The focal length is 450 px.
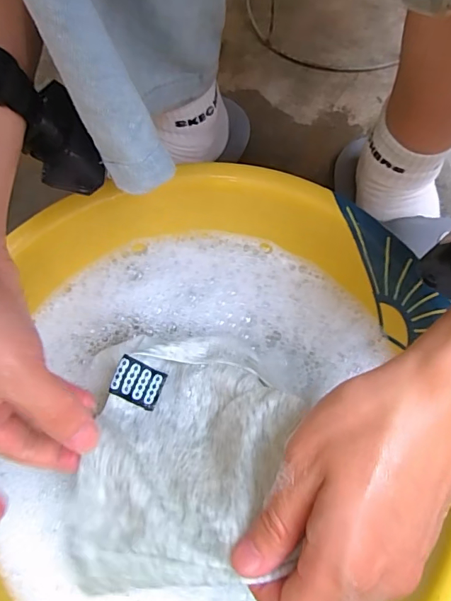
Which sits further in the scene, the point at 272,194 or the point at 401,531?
the point at 272,194

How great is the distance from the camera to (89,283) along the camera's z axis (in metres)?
0.385

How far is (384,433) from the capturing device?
6.91 inches

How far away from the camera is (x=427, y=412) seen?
0.176 meters

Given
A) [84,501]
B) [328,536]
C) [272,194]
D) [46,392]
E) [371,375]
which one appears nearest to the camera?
[328,536]

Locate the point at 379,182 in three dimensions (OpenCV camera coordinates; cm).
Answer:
(13.6, -10.5, 39.4)

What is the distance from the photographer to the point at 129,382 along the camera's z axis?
1.027 ft

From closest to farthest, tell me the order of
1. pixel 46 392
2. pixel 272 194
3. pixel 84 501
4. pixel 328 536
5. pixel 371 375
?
1. pixel 328 536
2. pixel 371 375
3. pixel 46 392
4. pixel 84 501
5. pixel 272 194

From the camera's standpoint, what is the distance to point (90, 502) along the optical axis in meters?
0.261

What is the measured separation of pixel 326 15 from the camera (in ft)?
2.044

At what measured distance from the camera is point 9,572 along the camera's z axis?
29.8cm

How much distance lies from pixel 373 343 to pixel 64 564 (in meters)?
0.271

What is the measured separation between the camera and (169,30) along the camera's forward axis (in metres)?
0.290

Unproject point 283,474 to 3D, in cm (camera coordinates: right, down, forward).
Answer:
(2.5, 7.5, 19.4)

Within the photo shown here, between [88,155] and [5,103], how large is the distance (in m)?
0.049

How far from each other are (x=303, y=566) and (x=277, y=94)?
0.545 meters

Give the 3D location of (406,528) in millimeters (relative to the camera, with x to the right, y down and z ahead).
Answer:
(69, 87, 171)

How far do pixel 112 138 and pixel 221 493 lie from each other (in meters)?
0.197

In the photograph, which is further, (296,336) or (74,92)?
(296,336)

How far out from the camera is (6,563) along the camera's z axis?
0.300 metres

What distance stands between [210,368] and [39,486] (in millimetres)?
150

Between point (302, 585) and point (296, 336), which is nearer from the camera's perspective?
point (302, 585)

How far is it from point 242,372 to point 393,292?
0.130 m
